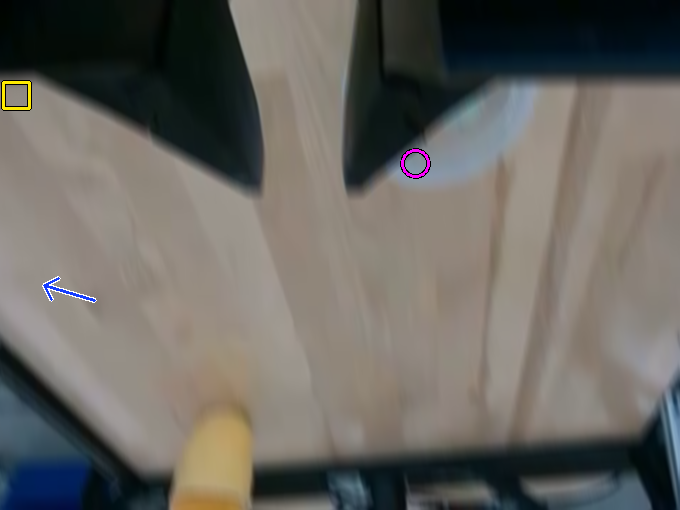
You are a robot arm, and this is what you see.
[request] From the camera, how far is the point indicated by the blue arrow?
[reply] The point indicated by the blue arrow sits about 0.418 m away.
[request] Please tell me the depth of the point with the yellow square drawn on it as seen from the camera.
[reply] Roughly 0.307 m.
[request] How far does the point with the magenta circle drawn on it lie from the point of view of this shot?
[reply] Looks like 0.290 m.
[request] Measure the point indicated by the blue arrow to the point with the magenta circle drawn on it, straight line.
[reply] Around 0.351 m, point to point.
